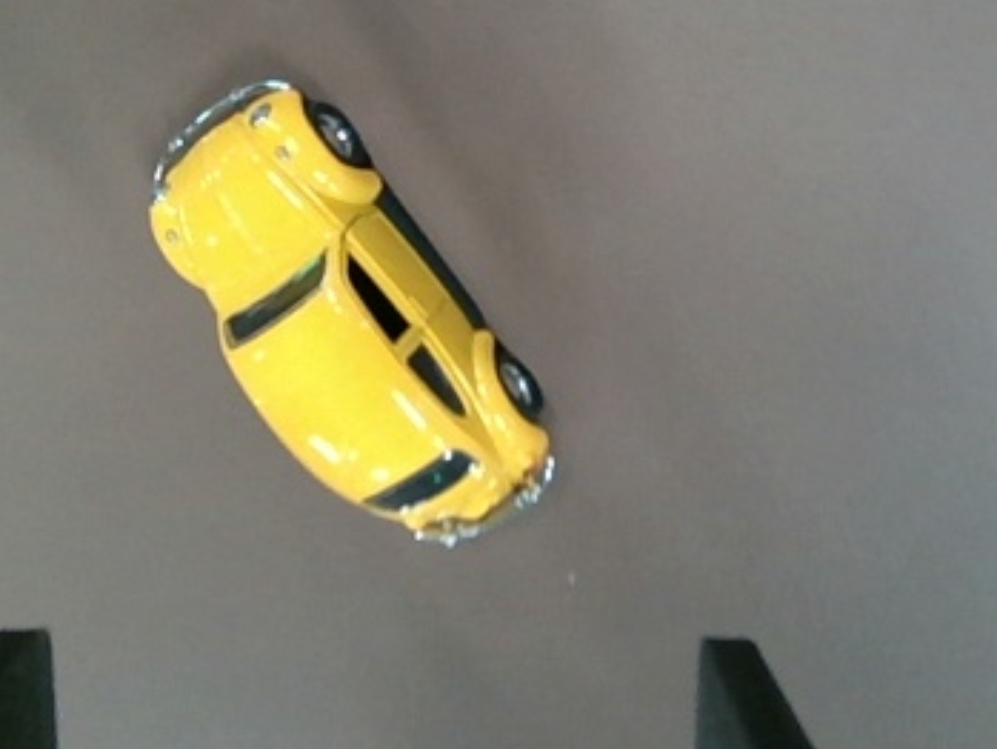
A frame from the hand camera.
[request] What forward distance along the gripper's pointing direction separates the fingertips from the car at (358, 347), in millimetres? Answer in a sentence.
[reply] Moving straight along its axis, the tool tip reaches the level of the car at (358, 347) after 57 millimetres.
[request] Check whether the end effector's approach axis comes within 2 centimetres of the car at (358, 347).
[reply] no
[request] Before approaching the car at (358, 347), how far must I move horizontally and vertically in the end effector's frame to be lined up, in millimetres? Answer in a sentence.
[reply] In the gripper's frame, pointing the fingers straight at the car at (358, 347) calls for a shift of 8 millimetres to the left and 36 millimetres up.
